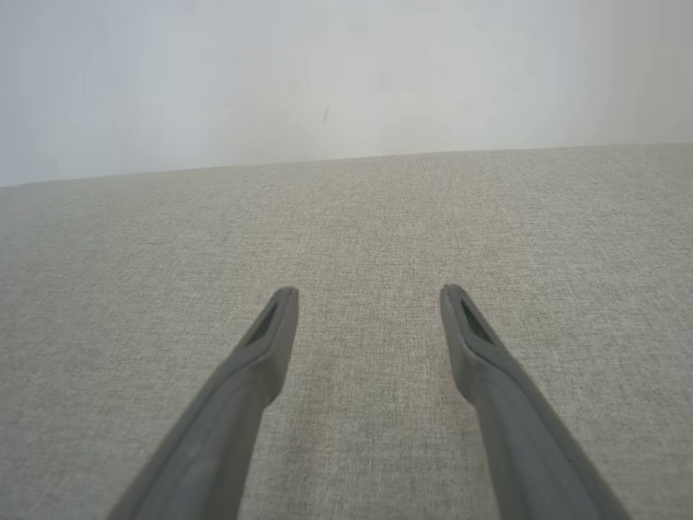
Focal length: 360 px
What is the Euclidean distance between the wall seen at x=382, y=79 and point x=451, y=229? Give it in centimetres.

32.9

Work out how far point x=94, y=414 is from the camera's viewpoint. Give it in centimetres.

14.0

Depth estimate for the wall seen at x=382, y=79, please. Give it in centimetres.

45.8

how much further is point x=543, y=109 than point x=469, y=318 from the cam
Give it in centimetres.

34.5

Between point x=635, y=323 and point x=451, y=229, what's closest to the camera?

point x=635, y=323

